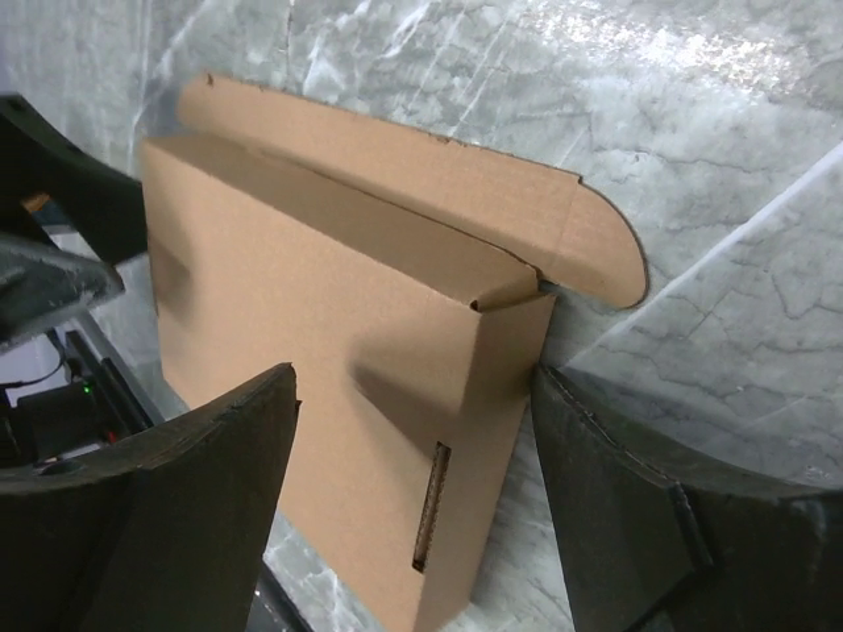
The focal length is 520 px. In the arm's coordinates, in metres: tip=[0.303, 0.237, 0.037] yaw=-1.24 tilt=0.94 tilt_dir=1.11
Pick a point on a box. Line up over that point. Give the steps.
Box: pixel (364, 250)
Going straight down, the gripper lands at: (412, 377)
Gap right in the picture ≈ -0.012 m
Gap up in the picture ≈ 0.037 m
Picture right, in the arm's axes = (cos(yaw), sin(yaw)) = (cos(-1.24), sin(-1.24)) = (0.325, -0.946)
Picture up, in the arm's axes = (-sin(yaw), cos(yaw)) = (0.946, 0.325)
Move = gap right · picture right + gap up · picture up = -0.012 · (0.325, -0.946) + 0.037 · (0.946, 0.325) = (0.031, 0.023) m
Goal = tip + move = (0.303, 0.237) + (0.031, 0.023) = (0.334, 0.260) m
Length of the move = √(0.031² + 0.023²) = 0.039 m
Lined up before moving (within 0.02 m)? 0.039 ≥ 0.02, so no
